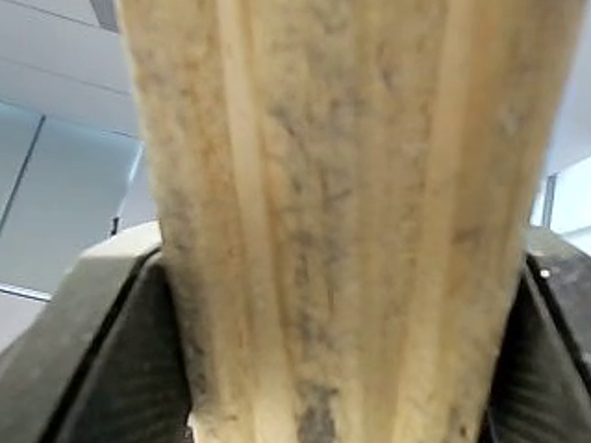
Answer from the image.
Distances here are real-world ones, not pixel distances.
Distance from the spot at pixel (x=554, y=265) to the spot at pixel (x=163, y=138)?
5.0cm
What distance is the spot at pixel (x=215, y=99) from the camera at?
6.4cm
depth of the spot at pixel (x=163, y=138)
6.7cm
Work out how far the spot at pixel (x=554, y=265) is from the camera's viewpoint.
6.8cm
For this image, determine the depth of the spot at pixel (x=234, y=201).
6.6cm
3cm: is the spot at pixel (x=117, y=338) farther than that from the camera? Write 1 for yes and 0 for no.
1
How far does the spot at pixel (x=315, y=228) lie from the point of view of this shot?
6.5cm
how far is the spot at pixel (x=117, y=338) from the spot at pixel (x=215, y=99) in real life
3.0cm
